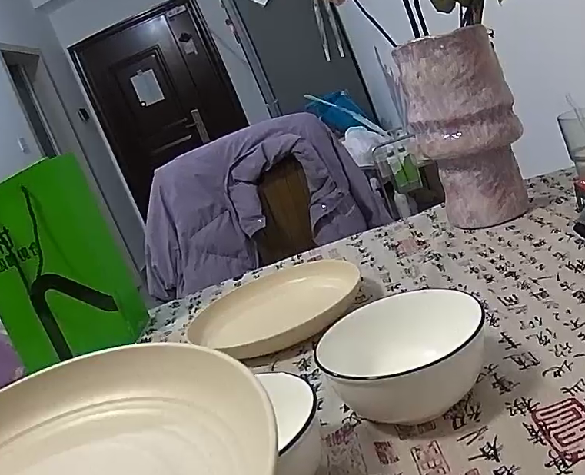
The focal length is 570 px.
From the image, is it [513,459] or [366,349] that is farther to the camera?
[366,349]

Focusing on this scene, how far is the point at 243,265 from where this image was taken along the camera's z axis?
140.4 cm

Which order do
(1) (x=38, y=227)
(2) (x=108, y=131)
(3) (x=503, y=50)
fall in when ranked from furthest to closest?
(2) (x=108, y=131) > (3) (x=503, y=50) > (1) (x=38, y=227)

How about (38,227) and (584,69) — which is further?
(584,69)

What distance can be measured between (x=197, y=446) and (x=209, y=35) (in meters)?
5.136

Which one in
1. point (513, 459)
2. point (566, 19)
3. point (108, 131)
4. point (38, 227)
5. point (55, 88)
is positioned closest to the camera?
point (513, 459)

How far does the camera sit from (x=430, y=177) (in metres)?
2.271

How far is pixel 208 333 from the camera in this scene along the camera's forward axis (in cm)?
65.0

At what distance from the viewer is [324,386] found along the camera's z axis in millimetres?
458

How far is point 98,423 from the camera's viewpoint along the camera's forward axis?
209 mm

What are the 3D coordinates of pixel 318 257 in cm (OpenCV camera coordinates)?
(3.7, 2.8, 82.2)

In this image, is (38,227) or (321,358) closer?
(321,358)

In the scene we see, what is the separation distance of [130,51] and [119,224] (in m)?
1.623

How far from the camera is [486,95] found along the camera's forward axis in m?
0.652

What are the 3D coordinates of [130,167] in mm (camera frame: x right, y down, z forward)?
(-1464, -683, 5118)

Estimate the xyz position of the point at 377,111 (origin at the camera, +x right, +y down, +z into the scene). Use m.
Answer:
(0.475, -0.720, 3.148)

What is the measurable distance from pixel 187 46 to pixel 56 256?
4.604m

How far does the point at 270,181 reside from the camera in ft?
4.625

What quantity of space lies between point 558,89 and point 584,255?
2.237ft

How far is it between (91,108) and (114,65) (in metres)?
0.455

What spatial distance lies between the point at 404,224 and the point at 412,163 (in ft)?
4.477

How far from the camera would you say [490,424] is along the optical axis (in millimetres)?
336

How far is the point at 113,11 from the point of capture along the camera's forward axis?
15.709 feet
